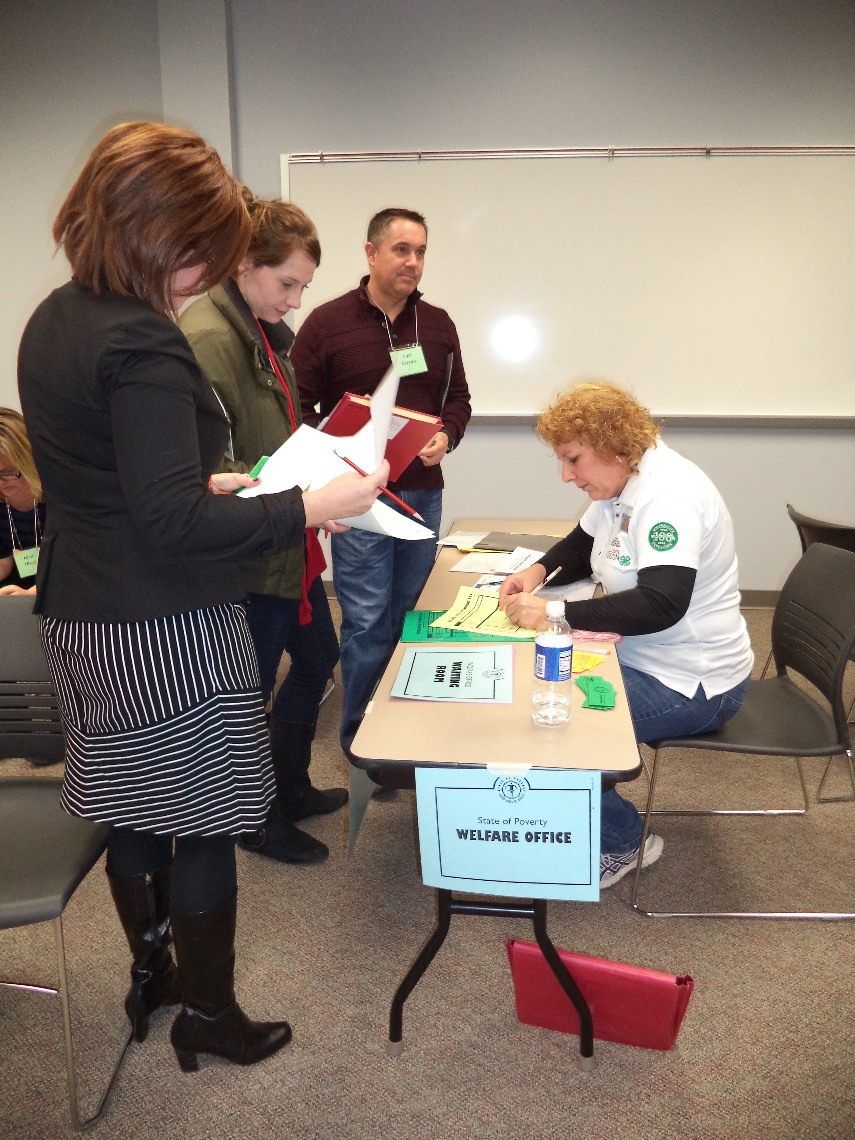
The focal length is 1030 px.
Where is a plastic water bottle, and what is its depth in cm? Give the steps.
Position in the image: (553, 668)
Edge pixels: (550, 724), (556, 602)
Apparent size = √((556 − 550)² + (724 − 602)²) = 122 px
Real size ≈ 19.9 cm
Depth = focal length × real size / apparent size = 1030 × 19.9 / 122 = 168.0 cm
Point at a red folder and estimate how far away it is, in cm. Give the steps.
Position in the image: (604, 995)
Edge pixels: (511, 975), (682, 1016)
Apparent size = √((682 − 511)² + (1016 − 975)²) = 176 px
Real size ≈ 30.7 cm
Depth = focal length × real size / apparent size = 1030 × 30.7 / 176 = 179.7 cm
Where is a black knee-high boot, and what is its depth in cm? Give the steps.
Position in the image: (146, 944)
Edge pixels: (141, 876), (144, 1040)
Apparent size = √((144 − 141)² + (1040 − 876)²) = 164 px
Real size ≈ 29.0 cm
Depth = focal length × real size / apparent size = 1030 × 29.0 / 164 = 182.1 cm
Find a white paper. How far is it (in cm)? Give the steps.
Position in the image: (324, 466)
Edge pixels: (278, 448), (433, 535)
Apparent size = √((433 − 278)² + (535 − 448)²) = 178 px
Real size ≈ 28.3 cm
Depth = focal length × real size / apparent size = 1030 × 28.3 / 178 = 163.8 cm
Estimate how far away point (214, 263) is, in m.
1.446
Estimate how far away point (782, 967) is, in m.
2.069
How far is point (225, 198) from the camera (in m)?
1.406
